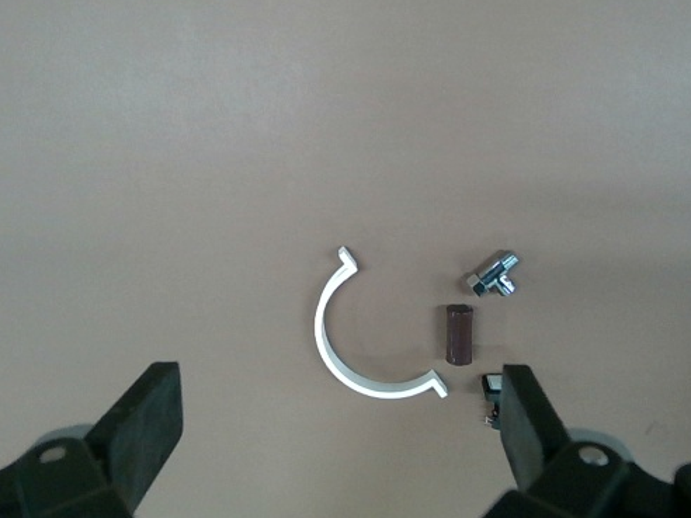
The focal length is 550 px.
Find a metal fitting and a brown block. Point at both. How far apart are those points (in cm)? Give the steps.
Metal fitting: pixel (497, 274), depth: about 58.7 cm
Brown block: pixel (457, 331), depth: about 59.5 cm
Gap across the image: about 7.7 cm
Depth gap = 59.5 - 58.7 = 0.8 cm
Distance = sqrt(gap across the image^2 + depth gap^2) = sqrt(7.7^2 + 0.8^2) = 7.7 cm
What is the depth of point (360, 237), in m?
0.604
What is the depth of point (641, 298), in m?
0.606
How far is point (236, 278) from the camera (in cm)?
61.1
